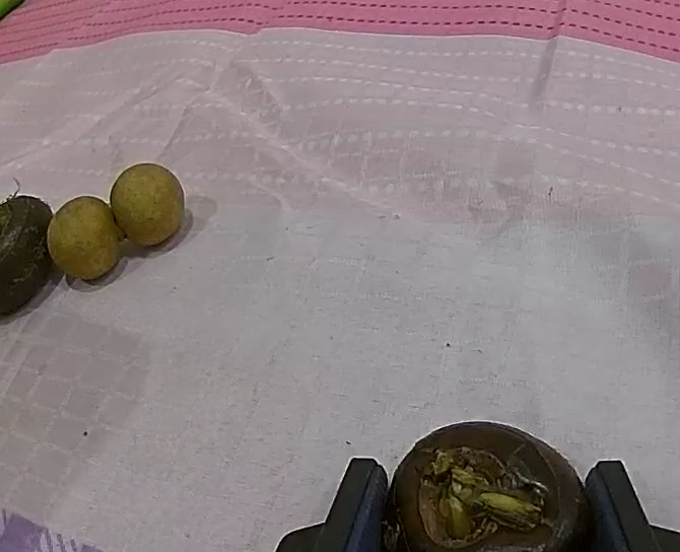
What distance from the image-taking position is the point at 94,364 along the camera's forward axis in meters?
0.165

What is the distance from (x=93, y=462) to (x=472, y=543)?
0.097 meters

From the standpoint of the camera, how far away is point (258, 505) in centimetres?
12.8

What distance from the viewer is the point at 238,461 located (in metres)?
0.137

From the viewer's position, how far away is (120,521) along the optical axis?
0.131 m

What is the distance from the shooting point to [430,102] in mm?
224

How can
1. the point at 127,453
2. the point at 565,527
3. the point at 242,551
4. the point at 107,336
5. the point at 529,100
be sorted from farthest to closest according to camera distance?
1. the point at 529,100
2. the point at 107,336
3. the point at 127,453
4. the point at 242,551
5. the point at 565,527

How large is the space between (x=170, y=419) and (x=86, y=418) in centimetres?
2.6

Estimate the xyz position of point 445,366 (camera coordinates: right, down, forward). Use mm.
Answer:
(24, 21, 144)

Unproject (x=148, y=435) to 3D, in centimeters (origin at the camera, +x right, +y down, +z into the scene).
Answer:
(-4.8, 3.8, 14.6)

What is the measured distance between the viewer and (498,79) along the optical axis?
0.758 feet

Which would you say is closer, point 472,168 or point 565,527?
point 565,527

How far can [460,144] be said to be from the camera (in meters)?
0.203

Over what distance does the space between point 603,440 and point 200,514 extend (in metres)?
0.090

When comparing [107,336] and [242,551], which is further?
[107,336]

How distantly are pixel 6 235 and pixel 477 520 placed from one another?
0.162 metres

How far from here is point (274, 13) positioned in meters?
0.313

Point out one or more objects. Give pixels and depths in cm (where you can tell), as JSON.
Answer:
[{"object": "tablecloth", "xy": [590, 263], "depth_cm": 15.7}, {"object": "dark brown water chestnut", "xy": [488, 527]}]
